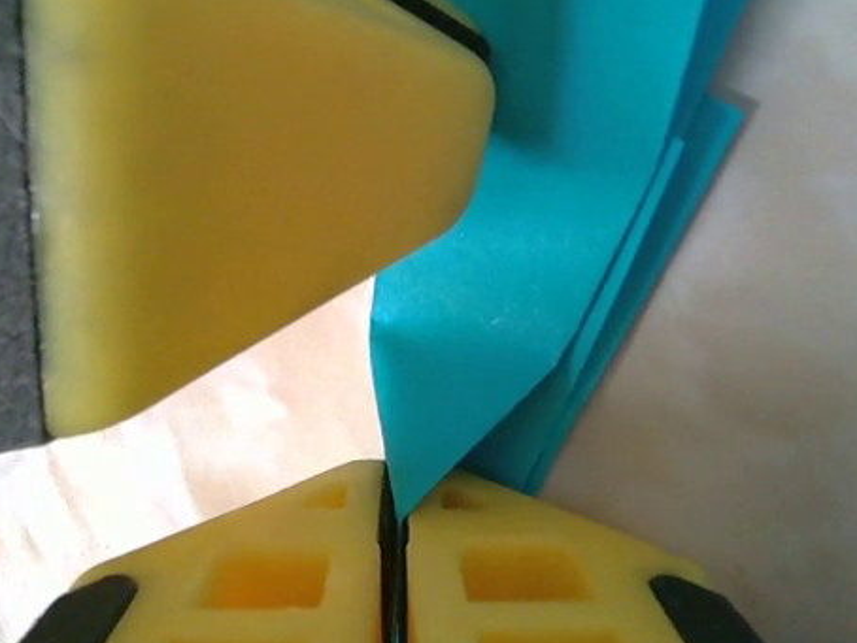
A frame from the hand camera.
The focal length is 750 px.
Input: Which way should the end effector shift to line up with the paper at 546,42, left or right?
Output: Right.
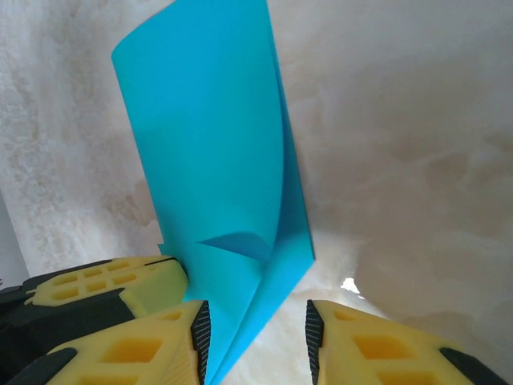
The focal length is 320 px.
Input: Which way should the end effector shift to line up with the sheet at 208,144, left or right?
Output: Left.
